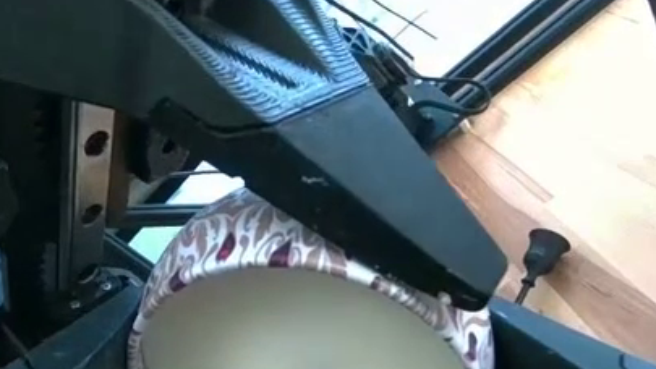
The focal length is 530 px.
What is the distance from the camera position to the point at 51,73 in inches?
2.97

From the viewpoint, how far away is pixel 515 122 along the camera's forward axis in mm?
602

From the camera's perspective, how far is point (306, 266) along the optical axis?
0.074 m

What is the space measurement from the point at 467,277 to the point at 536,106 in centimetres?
56.5

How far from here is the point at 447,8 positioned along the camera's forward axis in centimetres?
269.4

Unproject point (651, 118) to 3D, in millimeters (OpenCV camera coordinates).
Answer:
(283, -56, 503)

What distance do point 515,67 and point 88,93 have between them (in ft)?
2.080

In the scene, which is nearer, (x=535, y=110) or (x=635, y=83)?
(x=635, y=83)

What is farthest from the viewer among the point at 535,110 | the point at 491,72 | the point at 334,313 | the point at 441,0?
the point at 441,0

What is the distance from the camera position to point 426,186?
0.086 m

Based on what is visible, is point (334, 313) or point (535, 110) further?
point (535, 110)

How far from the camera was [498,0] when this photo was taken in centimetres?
76.0

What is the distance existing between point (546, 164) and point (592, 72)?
121 millimetres

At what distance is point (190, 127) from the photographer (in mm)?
78

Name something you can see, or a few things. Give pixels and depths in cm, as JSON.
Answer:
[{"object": "patterned candle tin", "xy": [271, 332], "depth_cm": 9.3}]

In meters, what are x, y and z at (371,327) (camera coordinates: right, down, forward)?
(0.007, 0.025, 0.090)

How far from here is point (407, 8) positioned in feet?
9.731

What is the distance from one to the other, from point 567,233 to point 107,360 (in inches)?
18.44
